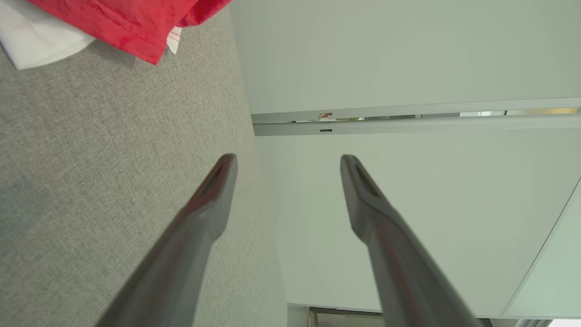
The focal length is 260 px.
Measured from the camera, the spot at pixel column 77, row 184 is 5.4in away.
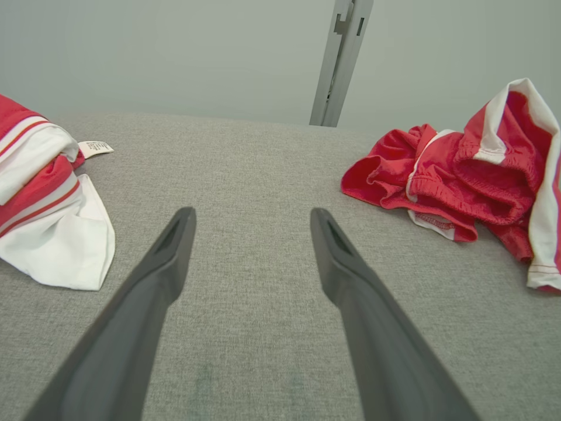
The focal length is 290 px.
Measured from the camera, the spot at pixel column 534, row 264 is 9.4in away.
